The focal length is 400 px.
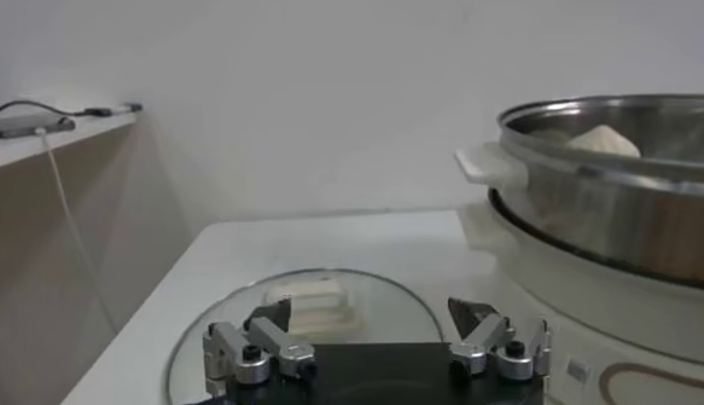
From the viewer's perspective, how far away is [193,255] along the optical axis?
2.009 feet

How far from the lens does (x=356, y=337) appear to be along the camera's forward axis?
1.363ft

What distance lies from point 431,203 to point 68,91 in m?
0.653

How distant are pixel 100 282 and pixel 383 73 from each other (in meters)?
0.688

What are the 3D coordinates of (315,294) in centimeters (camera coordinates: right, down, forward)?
(-3.5, 8.9, 38.2)

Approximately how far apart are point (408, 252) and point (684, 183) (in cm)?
39.5

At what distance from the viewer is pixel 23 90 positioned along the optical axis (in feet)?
2.180

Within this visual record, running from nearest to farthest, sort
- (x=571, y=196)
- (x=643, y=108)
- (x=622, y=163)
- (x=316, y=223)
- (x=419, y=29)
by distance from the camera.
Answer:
(x=622, y=163) → (x=571, y=196) → (x=643, y=108) → (x=419, y=29) → (x=316, y=223)

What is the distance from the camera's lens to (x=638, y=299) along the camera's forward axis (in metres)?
0.245

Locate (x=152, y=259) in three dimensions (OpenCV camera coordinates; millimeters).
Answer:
(-392, 112, 772)

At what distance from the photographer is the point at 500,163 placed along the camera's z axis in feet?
1.019

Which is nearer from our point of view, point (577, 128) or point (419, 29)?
point (577, 128)

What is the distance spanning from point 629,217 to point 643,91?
1.771 feet

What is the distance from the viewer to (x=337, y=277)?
0.526 metres

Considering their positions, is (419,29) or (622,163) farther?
(419,29)

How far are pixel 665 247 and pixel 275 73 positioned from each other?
569 millimetres

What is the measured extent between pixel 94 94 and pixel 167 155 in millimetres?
149

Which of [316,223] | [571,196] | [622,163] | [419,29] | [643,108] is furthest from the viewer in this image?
[316,223]

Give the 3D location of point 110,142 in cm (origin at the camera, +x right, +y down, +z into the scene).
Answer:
(-42.3, -10.5, 69.0)

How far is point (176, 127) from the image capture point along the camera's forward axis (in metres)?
0.681

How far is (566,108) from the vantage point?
43.0 centimetres

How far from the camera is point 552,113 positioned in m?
0.425

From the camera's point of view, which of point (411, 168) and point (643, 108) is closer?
point (643, 108)
